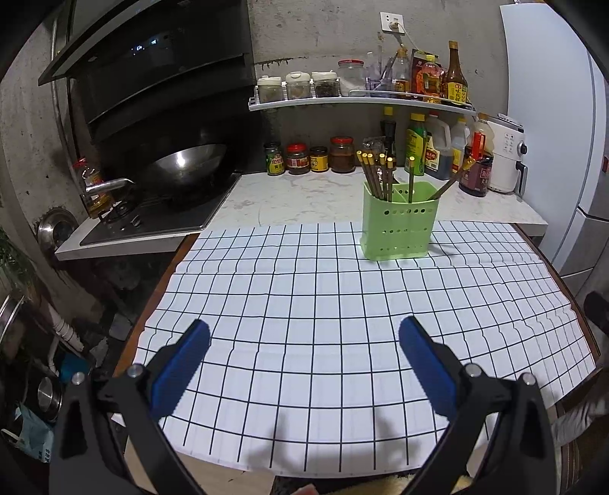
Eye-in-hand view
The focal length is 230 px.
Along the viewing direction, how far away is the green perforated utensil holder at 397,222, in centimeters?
39.0 cm

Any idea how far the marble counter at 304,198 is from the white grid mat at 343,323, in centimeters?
44.2 cm

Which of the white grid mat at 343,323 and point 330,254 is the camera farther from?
Point 330,254

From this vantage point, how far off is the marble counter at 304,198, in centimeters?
68.5 cm

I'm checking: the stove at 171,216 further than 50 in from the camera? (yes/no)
No

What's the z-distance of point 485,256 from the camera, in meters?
0.410 m

